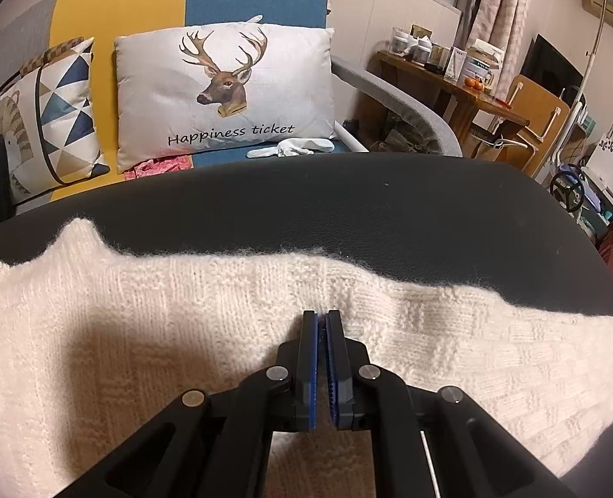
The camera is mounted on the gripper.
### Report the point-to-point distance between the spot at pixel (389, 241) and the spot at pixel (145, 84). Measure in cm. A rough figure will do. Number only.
54

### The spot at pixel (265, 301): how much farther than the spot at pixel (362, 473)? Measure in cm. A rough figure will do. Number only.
4

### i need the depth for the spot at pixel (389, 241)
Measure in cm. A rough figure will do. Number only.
16

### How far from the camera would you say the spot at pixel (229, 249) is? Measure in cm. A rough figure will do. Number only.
14

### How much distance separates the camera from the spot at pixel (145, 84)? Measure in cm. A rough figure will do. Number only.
38

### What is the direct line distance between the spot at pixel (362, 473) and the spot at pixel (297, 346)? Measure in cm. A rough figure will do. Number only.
6

